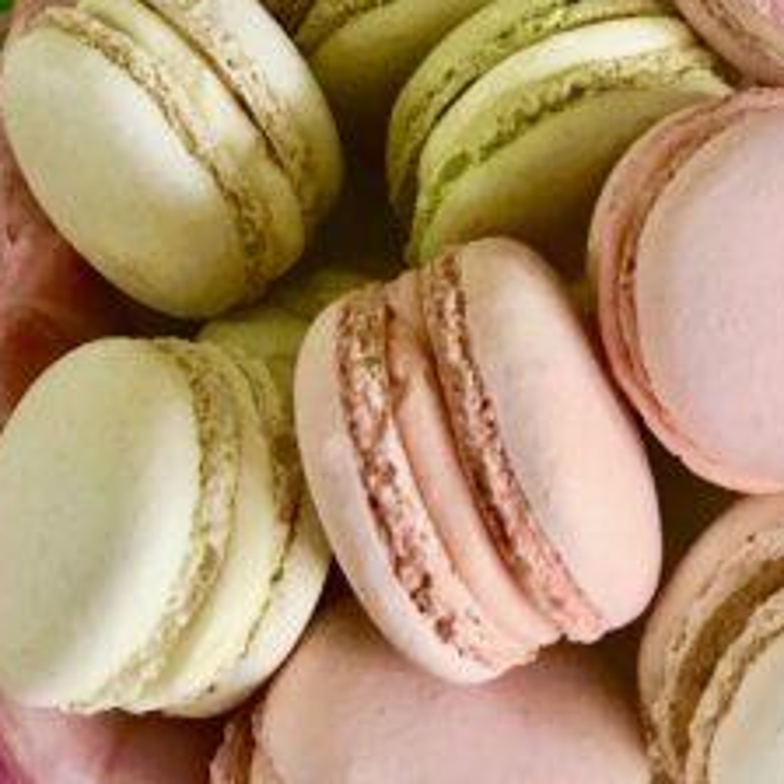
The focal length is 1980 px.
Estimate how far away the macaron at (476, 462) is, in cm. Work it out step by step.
Endpoints: (375, 282), (530, 662)
True size ≈ 4.2 cm
Size in pixels = √((530 − 375)² + (662 − 282)²) = 410 px
Distance from the camera = focal length × true size ÷ size in pixels = 1980 × 4.2 ÷ 410 = 20.3 cm
